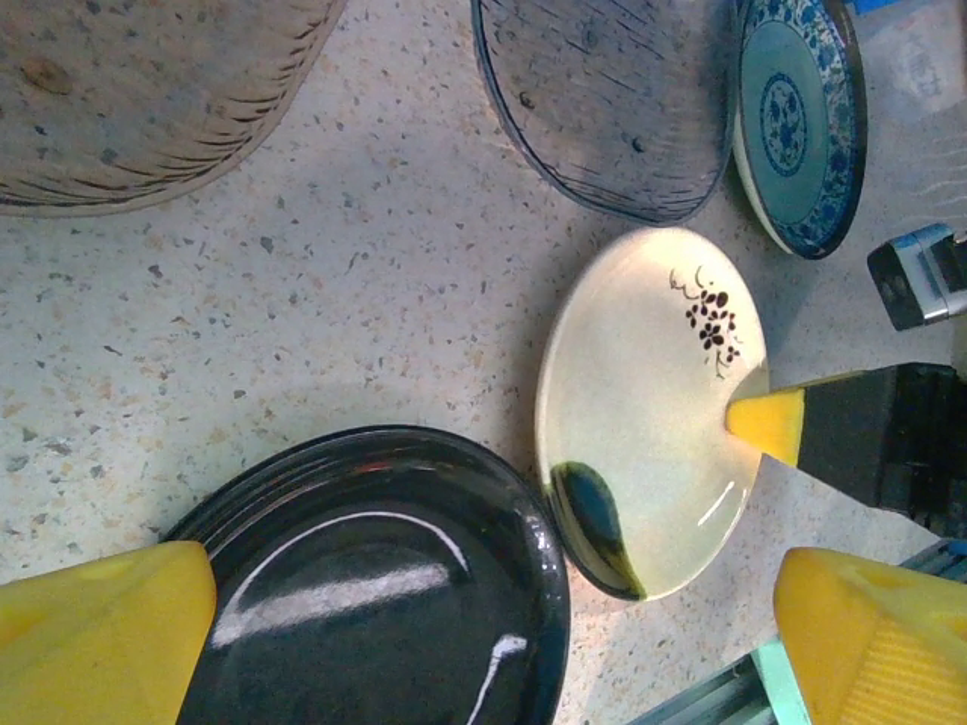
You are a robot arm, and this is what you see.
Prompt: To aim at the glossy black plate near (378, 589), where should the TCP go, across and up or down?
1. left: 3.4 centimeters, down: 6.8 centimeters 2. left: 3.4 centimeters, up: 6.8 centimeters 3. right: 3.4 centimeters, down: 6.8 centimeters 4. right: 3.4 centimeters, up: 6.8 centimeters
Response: 1.

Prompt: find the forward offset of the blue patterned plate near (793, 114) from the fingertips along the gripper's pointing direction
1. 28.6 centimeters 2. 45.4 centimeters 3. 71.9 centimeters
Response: 1.

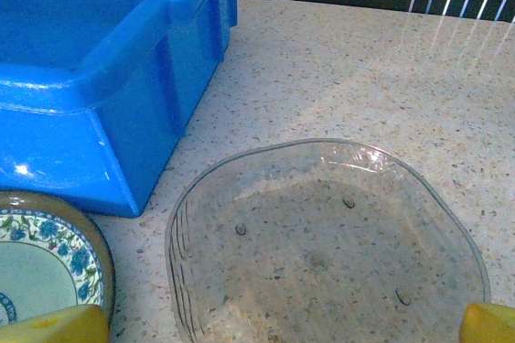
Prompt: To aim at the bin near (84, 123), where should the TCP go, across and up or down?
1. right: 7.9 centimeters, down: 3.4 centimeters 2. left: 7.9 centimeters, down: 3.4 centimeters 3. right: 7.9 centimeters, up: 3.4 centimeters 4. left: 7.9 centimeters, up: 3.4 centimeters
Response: 4.

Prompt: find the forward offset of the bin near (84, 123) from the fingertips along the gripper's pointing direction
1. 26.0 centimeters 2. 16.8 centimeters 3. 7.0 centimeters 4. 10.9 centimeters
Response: 3.

